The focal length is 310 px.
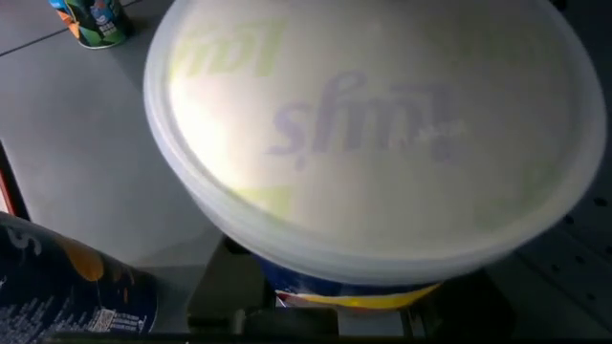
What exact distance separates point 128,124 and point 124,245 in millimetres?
134

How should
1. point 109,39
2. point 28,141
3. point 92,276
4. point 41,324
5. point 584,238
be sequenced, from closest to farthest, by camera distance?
1. point 41,324
2. point 92,276
3. point 584,238
4. point 28,141
5. point 109,39

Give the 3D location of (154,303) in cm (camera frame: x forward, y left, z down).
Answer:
(22.3, 10.7, 9.3)

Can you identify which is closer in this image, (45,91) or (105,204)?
(105,204)

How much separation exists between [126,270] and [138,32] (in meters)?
0.34

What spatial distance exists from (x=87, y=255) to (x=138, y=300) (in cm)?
5.2

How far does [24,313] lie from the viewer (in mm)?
123

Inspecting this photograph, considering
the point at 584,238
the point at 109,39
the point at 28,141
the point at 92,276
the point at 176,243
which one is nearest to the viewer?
the point at 92,276

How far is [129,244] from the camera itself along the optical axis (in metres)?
0.25

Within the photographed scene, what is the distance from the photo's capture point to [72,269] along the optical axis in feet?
0.48

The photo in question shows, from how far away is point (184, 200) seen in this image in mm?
274

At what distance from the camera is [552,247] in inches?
8.57

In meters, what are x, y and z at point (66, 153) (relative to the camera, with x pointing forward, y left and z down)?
(0.307, 0.233, -0.019)

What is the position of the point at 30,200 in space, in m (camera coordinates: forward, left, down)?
(0.280, 0.244, 0.025)

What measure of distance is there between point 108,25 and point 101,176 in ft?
0.64

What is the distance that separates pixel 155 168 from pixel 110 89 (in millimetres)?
135

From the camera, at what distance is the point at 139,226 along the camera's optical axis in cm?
26.2

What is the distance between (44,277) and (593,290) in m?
0.31

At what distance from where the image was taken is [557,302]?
22.8 centimetres

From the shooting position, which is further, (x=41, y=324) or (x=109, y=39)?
(x=109, y=39)

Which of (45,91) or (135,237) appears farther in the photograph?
(45,91)

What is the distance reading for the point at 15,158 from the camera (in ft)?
1.00

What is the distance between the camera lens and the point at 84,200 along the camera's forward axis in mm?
278
